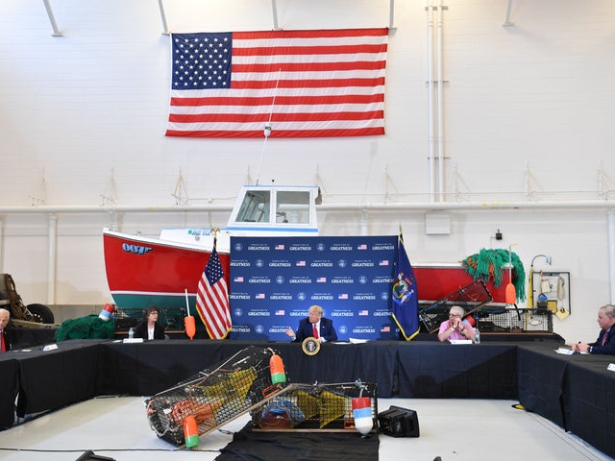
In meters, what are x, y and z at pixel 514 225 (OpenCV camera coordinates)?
(4.89, -0.13, 15.08)

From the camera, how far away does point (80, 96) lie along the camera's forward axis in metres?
16.3

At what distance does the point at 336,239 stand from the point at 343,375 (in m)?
3.45

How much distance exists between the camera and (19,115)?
1633 cm

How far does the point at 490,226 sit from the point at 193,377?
10161mm

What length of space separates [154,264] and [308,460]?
727 cm

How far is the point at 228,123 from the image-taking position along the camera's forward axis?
15876 mm

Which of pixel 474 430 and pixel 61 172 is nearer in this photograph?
pixel 474 430

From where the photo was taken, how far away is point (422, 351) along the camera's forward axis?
7931mm

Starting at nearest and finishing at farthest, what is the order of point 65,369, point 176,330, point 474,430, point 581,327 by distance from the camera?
1. point 474,430
2. point 65,369
3. point 176,330
4. point 581,327

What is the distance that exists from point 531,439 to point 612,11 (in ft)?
42.7

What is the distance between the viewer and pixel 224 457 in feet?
17.2

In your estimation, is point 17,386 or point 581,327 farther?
point 581,327

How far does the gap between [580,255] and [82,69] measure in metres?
13.1

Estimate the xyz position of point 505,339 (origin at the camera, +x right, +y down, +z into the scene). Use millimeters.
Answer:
(3211, 1765, 10337)

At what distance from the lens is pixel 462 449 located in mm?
5525

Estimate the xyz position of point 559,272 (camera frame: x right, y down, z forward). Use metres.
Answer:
(5.85, 0.97, 14.81)

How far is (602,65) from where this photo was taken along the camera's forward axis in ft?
50.2

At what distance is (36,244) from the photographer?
53.0ft

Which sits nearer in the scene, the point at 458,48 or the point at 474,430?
the point at 474,430

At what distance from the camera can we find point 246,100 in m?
15.9

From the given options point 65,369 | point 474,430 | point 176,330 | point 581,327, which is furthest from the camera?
point 581,327

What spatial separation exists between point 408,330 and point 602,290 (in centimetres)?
678
